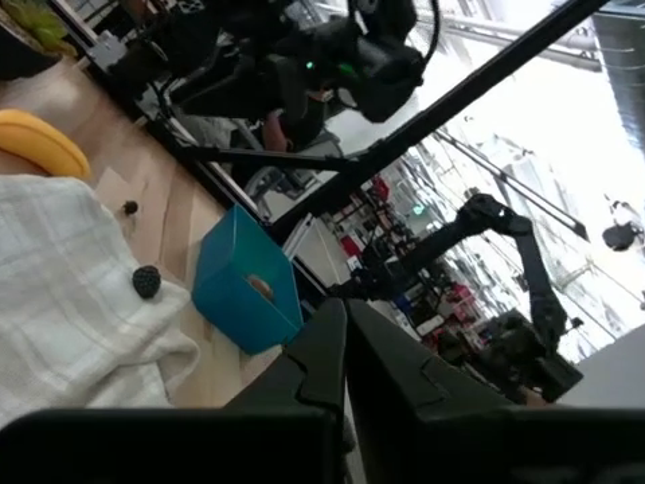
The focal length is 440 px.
[request] Starting a slow downward pan at the top of the picture, which would a viewer see before the other: the banana located at (11, 128) or the small dark berry located at (145, 274)?
[reply] the banana
[request] Which side of the gripper, from the camera's view, would a correct description put the banana located at (11, 128) on, right or left?
[reply] left
[request] Which way would you flick the banana located at (11, 128), left or right from the camera's view, to widen its gap to the small dark berry located at (145, 274)?
[reply] left
[request] Packing a shelf left to right in the order shown in the photo, does the small dark berry located at (145, 274) go in before or after the small potted plant located at (0, 35)?
[reply] after
[request] Which side of the small potted plant located at (0, 35) would you tap to send it away from the middle of the picture, left or right?
[reply] right
